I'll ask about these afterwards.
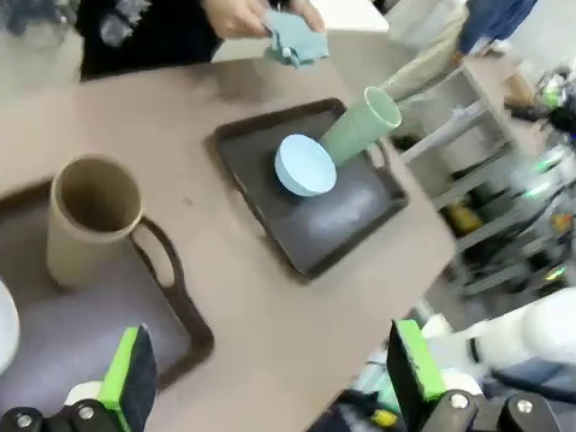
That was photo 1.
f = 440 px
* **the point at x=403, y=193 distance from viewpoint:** 94.8 centimetres
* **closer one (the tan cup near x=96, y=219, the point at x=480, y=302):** the tan cup near x=96, y=219
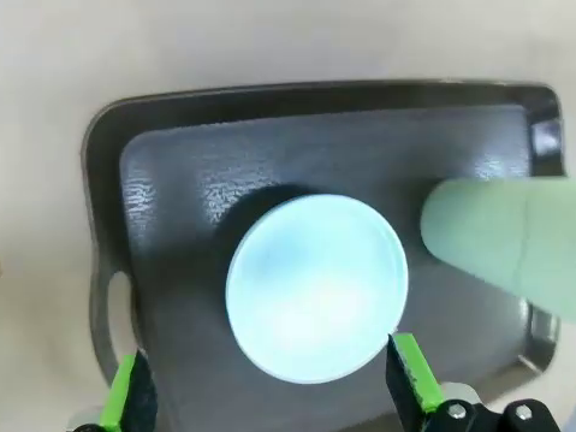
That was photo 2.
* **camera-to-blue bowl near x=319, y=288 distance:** 26.2 centimetres
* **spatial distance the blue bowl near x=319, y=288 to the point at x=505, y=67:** 26.5 centimetres
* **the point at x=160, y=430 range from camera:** 28.0 centimetres
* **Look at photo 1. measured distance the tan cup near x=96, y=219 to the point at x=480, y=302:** 261.9 centimetres
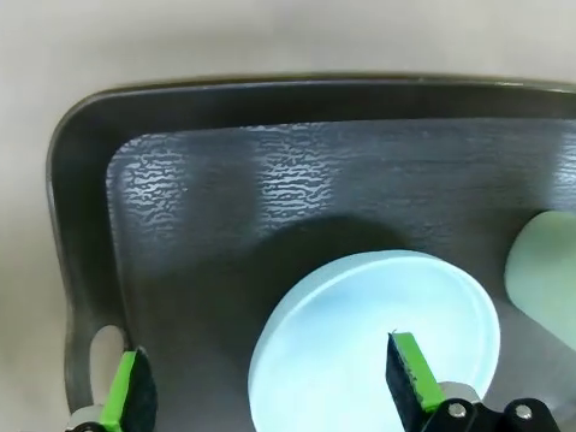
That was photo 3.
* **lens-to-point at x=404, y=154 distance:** 20.7 centimetres
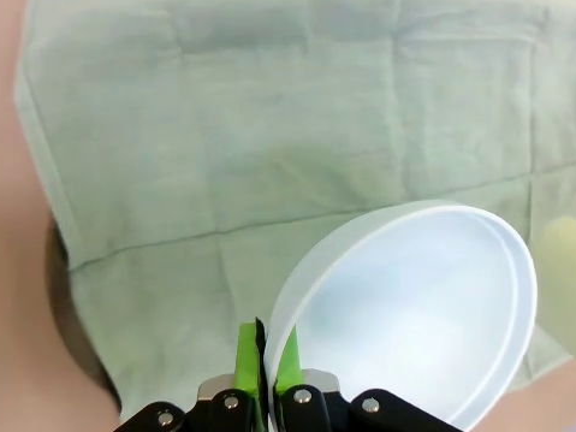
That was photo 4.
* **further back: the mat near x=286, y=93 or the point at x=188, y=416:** the mat near x=286, y=93
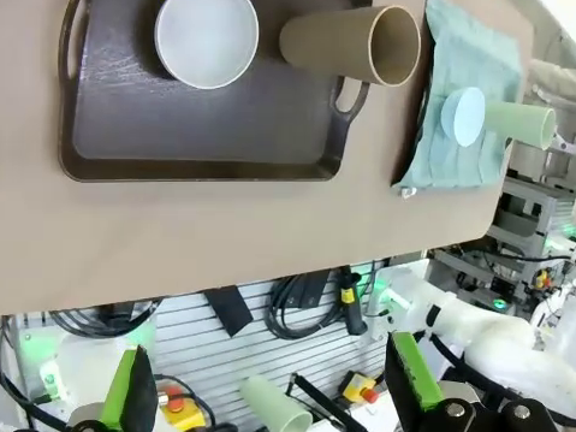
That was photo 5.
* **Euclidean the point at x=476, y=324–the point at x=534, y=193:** 176.4 centimetres
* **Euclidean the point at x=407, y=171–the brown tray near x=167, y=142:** 46.9 centimetres
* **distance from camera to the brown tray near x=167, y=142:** 48.1 centimetres
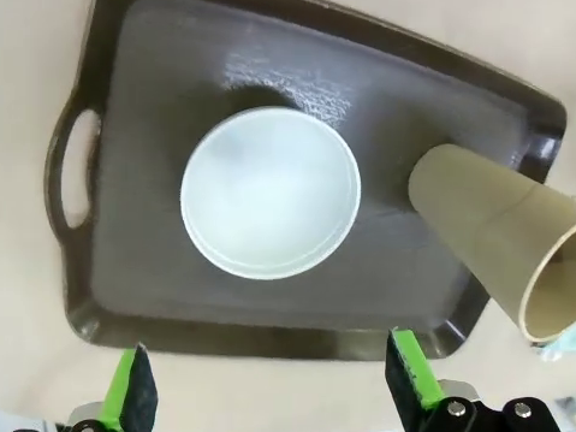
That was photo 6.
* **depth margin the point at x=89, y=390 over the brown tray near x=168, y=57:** 11.5 centimetres
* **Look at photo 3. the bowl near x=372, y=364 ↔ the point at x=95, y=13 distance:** 19.1 centimetres
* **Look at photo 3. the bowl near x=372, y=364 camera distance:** 17.0 centimetres
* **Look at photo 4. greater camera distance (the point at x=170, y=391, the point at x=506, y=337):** the point at x=170, y=391
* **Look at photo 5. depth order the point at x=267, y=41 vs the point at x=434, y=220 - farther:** the point at x=434, y=220
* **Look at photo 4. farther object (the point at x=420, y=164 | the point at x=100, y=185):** the point at x=420, y=164
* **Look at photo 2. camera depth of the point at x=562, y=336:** 42.5 centimetres
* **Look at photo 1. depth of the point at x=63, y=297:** 46.4 centimetres
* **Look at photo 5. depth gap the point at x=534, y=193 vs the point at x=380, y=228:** 155.1 centimetres
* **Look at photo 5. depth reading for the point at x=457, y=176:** 86.9 centimetres
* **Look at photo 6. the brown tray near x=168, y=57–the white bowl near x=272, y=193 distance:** 12.0 centimetres
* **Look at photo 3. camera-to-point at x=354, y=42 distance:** 19.3 centimetres
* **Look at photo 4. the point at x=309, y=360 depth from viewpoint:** 15.9 centimetres
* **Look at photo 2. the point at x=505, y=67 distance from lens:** 34.6 centimetres
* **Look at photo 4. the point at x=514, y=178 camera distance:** 27.3 centimetres
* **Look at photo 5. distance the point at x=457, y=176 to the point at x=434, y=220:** 11.0 centimetres
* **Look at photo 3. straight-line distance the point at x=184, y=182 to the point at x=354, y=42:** 10.1 centimetres
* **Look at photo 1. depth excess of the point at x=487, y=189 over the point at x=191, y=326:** 191.4 centimetres
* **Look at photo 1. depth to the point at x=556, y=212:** 215.0 centimetres
